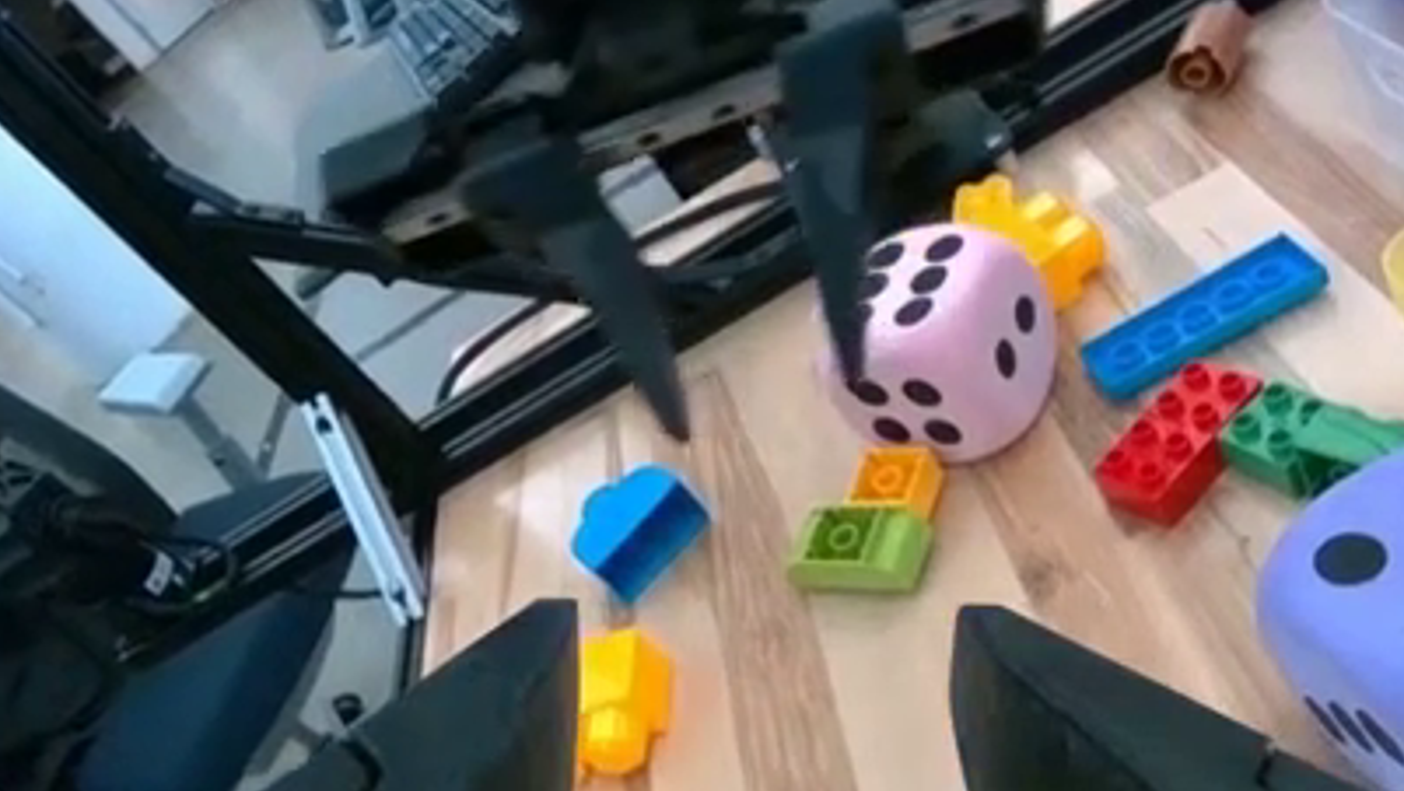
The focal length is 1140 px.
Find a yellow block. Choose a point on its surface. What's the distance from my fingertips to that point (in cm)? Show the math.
Where the fingertips would meet: pixel (776, 649), depth ≈ 10.9 cm
Yellow block: pixel (628, 673), depth ≈ 49.7 cm
Forward = object depth − fingertip depth = 49.7 − 10.9 = 38.8 cm
Right of the fingertips ≈ -2.7 cm
Down from the fingertips ≈ 7.7 cm
Total distance = √(forward² + right² + down²) = √(38.8² + (-2.7)² + 7.7²) = 39.6 cm
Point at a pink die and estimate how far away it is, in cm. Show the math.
Position in the image: (961, 323)
Edges: (904, 441), (998, 238)
Size in pixels = √((998 − 904)² + (441 − 238)²) = 224 px
Real size ≈ 9.6 cm
Distance = focal length × real size ÷ size in pixels = 1140 × 9.6 ÷ 224 = 48.9 cm
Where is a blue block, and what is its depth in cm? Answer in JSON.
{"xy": [1272, 278], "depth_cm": 46.5}
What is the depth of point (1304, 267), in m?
0.460
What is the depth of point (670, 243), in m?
0.810
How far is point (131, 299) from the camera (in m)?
3.904
